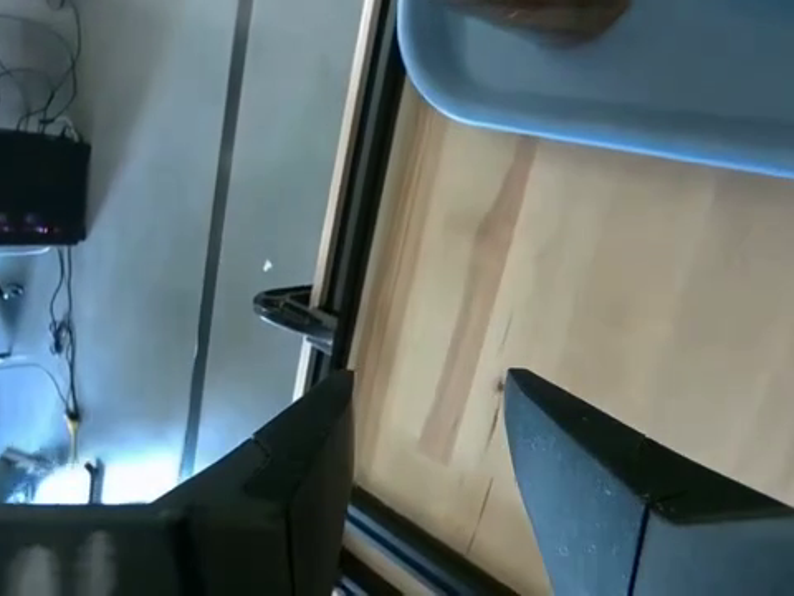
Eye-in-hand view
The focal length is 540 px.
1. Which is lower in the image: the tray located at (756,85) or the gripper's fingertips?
the gripper's fingertips
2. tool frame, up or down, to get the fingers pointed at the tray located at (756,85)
up
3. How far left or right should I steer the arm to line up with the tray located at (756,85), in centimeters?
right: 14.4
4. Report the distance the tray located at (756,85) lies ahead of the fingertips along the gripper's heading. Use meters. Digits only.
0.144
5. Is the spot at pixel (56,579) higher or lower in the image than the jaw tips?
lower
